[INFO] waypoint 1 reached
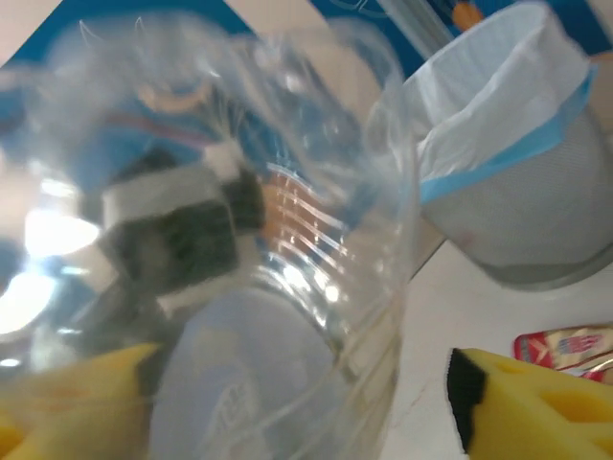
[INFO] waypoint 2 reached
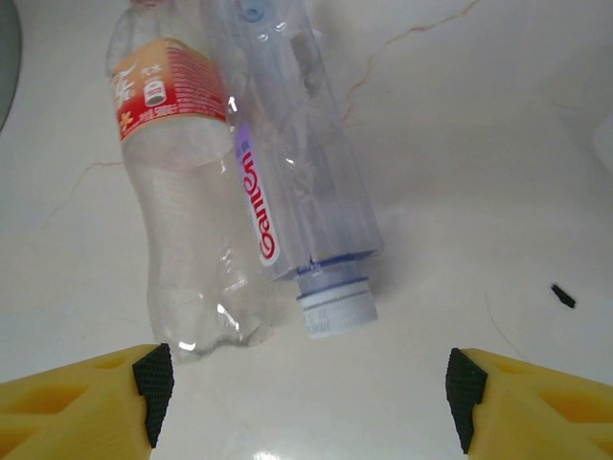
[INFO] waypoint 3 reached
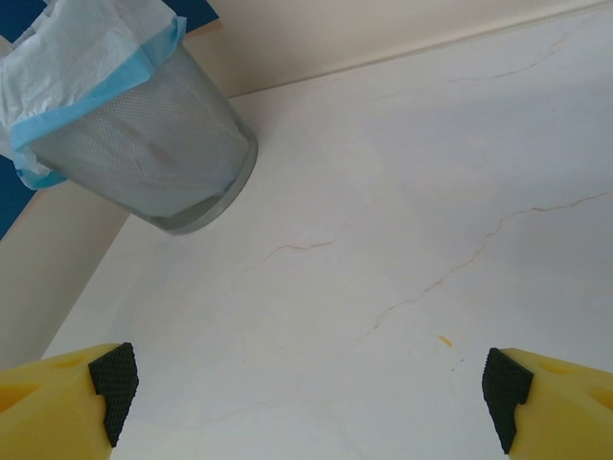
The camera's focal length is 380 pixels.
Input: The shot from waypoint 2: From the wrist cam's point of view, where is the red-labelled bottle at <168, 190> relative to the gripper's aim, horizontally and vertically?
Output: Roughly 7.4 centimetres to the left and 0.2 centimetres up.
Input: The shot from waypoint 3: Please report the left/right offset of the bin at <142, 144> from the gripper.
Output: 19.0 centimetres to the left to line up with the bin at <142, 144>.
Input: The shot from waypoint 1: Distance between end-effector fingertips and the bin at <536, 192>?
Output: 39.5 centimetres, roughly.
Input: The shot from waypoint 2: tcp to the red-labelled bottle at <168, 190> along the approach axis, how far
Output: Roughly 11.6 centimetres ahead of the tips.
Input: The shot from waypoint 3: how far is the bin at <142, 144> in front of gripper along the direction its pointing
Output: 35.7 centimetres or so.
